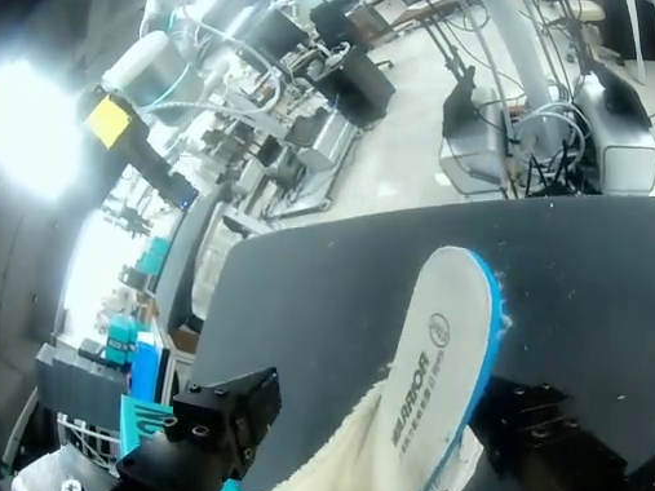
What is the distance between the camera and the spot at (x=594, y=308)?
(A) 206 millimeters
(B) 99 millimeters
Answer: B
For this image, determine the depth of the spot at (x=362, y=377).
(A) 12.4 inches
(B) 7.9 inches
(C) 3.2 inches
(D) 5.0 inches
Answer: B
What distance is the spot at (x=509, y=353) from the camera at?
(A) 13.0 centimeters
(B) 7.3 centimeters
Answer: A
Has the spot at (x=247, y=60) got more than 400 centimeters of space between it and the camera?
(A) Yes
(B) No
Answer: B
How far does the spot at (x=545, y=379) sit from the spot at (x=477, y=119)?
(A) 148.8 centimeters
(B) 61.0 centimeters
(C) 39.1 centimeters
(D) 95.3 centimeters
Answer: D
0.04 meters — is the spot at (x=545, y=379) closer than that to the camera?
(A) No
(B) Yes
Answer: A
